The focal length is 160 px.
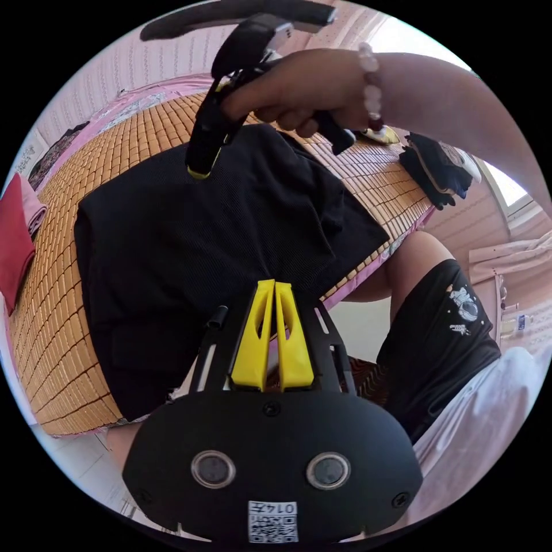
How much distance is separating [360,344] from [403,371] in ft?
2.785

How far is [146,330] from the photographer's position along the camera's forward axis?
13.3cm

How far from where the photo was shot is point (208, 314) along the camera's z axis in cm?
15.4

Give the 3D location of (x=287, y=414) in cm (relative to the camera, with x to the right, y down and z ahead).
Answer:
(0.3, 4.5, 4.3)

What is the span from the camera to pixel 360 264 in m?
0.230

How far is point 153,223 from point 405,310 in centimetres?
43.2

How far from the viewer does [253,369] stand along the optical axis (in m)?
0.063

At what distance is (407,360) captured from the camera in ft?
0.673

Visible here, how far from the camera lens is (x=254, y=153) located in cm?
21.4

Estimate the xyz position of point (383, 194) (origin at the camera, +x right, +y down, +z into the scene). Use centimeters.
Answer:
(24.9, -20.6, 30.4)

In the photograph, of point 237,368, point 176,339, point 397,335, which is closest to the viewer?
point 237,368

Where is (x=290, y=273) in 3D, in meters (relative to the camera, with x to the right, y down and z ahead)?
(0.013, -0.009, 0.186)

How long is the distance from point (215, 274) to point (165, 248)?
6.8cm

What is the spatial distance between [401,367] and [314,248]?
0.257 m

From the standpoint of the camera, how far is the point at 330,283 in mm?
196

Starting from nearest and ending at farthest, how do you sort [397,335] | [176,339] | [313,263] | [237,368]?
1. [237,368]
2. [176,339]
3. [313,263]
4. [397,335]

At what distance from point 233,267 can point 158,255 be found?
0.089m

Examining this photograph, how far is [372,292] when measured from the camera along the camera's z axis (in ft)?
1.397

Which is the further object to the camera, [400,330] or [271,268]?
[400,330]

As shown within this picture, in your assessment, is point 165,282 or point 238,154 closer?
point 165,282

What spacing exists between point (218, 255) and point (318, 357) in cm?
14.6

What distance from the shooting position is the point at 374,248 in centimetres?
22.2

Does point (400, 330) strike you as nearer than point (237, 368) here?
No
